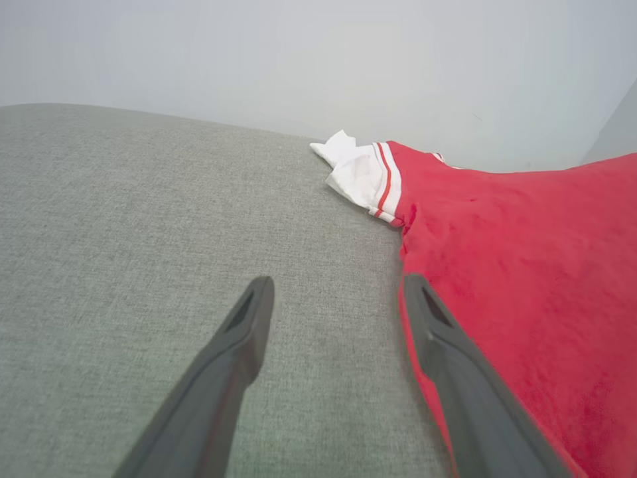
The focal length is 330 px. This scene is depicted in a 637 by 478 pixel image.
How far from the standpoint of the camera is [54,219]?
8.45 inches

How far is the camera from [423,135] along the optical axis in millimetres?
574

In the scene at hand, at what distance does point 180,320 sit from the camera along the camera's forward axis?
171 mm

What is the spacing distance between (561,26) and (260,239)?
0.572 metres

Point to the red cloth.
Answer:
(551, 265)

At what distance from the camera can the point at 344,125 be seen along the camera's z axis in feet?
1.827

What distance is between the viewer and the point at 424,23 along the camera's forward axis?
45.5cm

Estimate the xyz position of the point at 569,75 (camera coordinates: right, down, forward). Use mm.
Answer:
(420, -275, 502)

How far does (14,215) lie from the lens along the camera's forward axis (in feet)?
0.704

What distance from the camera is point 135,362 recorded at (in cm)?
15.5

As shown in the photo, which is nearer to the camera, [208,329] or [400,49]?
[208,329]

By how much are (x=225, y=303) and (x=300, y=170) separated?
0.153 metres

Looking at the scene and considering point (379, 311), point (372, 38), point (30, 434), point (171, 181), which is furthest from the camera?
point (372, 38)

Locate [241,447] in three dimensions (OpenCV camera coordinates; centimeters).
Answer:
(-3.1, 8.5, 13.7)

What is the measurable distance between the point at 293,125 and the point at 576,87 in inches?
19.45

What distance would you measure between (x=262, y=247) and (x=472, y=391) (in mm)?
167

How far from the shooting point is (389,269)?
8.46 inches
